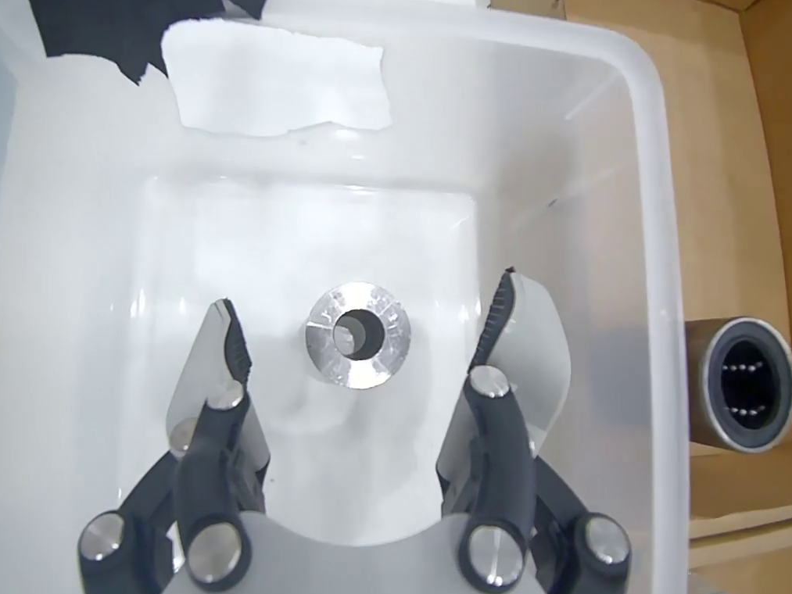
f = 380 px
In the real world, how wide is the short silver metal cylinder seen at [358, 333]? roughly 3.8 centimeters
Estimate the distance that separates the short silver metal cylinder seen at [358, 333] and the white bin seen at [77, 233]. I get 12.4 centimeters.
Estimate the camera's range to the short silver metal cylinder seen at [358, 333]. Estimated at 13.8 centimeters.
Need depth of the white bin from the camera. Its depth is about 15.2 centimeters.
